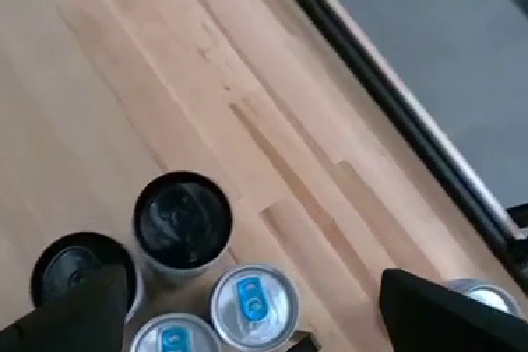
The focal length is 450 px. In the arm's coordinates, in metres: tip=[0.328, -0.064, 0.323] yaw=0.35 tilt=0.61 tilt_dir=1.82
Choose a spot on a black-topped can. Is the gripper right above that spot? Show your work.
Black-topped can: at (180, 213)
Where the gripper would land: (221, 305)
Error right in the picture ≈ -0.025 m
Error up in the picture ≈ 0.048 m
Picture right, in the arm's axes = (cos(yaw), sin(yaw)) = (cos(0.35), sin(0.35)) = (0.939, 0.343)
Picture up, in the arm's axes = (-sin(yaw), cos(yaw)) = (-0.343, 0.939)
Move = error right × picture right + error up × picture up = -0.025 × (0.939, 0.343) + 0.048 × (-0.343, 0.939) = (-0.040, 0.036) m
Goal = tip + move = (0.328, -0.064) + (-0.040, 0.036) = (0.288, -0.028) m
Length of the move = √((-0.040)² + 0.036²) = 0.054 m
Lined up (within 0.02 m)? 0.054 ≥ 0.02, so no
